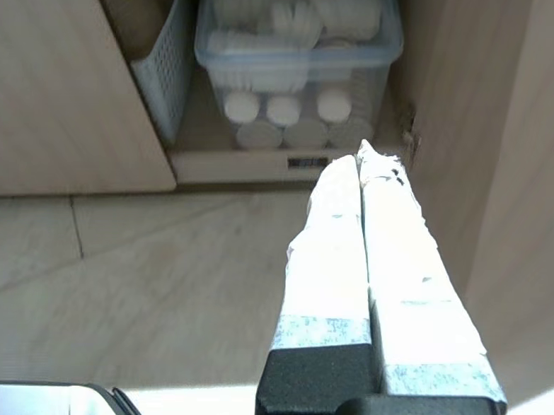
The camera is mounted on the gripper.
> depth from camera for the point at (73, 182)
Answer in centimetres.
84.4 cm
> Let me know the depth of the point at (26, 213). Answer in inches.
36.1 in
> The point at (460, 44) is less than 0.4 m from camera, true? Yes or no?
No
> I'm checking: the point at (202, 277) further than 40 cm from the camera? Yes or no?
Yes
